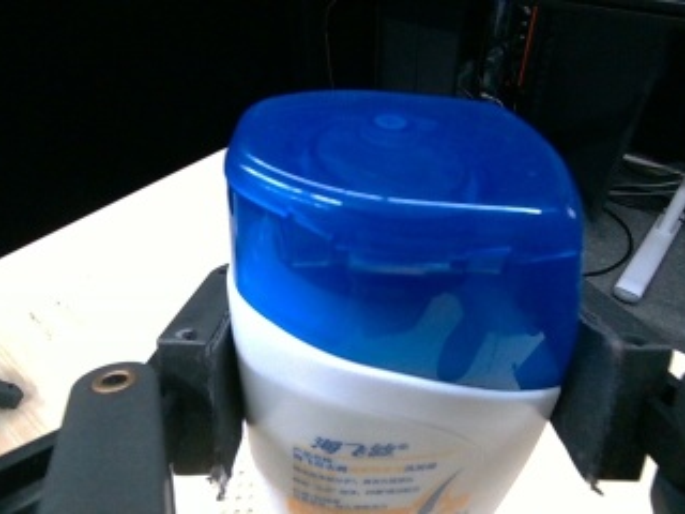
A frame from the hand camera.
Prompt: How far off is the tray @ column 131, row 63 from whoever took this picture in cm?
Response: Can't see any tray.

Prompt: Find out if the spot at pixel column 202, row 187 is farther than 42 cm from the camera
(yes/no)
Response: Yes.

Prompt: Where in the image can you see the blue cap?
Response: column 405, row 247

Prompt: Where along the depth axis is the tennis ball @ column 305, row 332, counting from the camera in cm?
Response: Not found.

